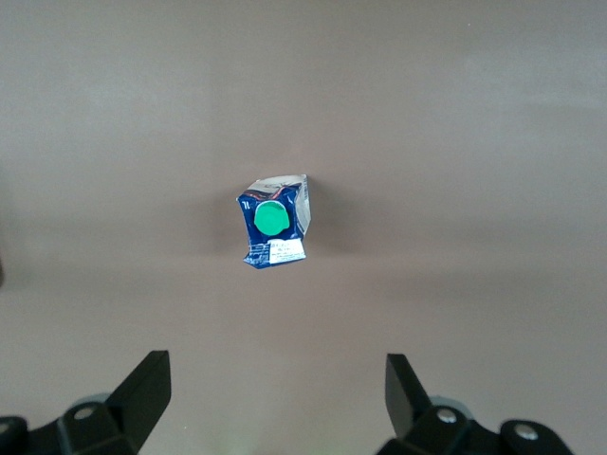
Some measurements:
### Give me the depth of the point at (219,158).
538 mm

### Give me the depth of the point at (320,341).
602 mm

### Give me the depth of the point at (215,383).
624 mm

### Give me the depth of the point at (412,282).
575 mm

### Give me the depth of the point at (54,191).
554 mm

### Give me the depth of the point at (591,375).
606 mm

